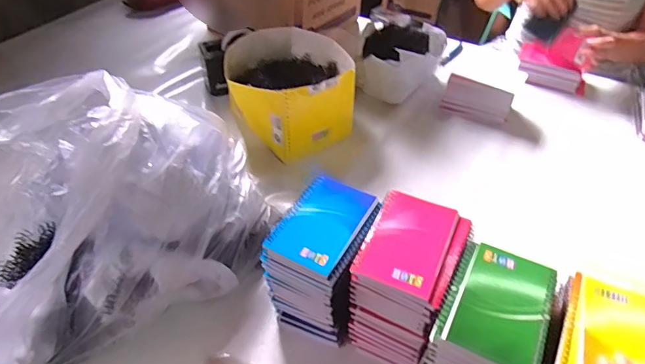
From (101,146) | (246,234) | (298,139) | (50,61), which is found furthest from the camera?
(50,61)

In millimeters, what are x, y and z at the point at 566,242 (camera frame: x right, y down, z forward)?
(387, 96, 695)

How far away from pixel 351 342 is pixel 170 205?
28.0cm

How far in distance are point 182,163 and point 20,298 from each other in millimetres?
214

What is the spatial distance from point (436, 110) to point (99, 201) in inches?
26.36

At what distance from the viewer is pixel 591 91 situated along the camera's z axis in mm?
954

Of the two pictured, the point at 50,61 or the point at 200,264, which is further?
the point at 50,61

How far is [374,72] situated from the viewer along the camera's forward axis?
2.862 feet

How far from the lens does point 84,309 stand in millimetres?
500

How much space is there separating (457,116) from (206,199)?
0.56 metres

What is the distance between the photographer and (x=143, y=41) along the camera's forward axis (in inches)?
44.59

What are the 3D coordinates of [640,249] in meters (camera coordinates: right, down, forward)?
(0.496, 0.106, 0.684)

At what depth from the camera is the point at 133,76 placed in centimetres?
113.2

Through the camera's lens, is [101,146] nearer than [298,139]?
Yes

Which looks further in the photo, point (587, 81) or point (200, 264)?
point (587, 81)

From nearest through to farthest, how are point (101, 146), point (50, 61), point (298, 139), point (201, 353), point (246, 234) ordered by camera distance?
point (101, 146) → point (201, 353) → point (246, 234) → point (298, 139) → point (50, 61)

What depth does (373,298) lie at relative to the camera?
0.48 m

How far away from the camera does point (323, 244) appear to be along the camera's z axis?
483 millimetres

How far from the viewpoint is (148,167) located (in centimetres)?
51.2

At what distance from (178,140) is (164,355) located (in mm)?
257

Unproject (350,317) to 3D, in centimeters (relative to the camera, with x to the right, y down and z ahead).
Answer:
(3.4, 16.3, 52.6)

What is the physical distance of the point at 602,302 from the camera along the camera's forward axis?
421mm

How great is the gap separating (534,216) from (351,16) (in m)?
0.68
